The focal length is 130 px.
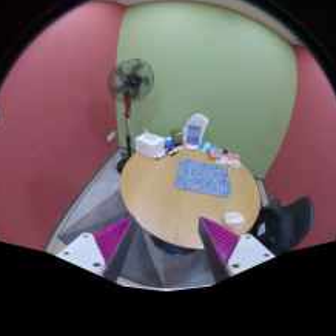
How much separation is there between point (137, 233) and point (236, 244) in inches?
47.90

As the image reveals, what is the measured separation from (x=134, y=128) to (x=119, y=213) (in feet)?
3.836

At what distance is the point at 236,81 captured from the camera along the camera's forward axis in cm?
113.2

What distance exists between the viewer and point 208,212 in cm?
54.7

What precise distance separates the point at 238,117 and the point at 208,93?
468 millimetres

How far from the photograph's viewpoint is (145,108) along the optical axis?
63.26 inches

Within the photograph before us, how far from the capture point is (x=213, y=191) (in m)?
0.635

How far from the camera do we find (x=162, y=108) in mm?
1567

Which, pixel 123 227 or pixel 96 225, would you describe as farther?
pixel 96 225

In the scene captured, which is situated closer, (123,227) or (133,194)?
(123,227)

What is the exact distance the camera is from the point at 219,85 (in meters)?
1.232

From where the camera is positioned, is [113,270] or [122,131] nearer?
[113,270]

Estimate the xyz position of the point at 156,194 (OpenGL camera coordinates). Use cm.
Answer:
(-5.2, -12.1, -59.6)

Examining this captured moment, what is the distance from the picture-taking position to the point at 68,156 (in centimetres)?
106.6

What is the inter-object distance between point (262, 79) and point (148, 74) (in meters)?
1.311

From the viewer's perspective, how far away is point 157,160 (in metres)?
0.794

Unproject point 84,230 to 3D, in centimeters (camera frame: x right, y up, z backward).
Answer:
(-83.1, -61.7, -103.3)
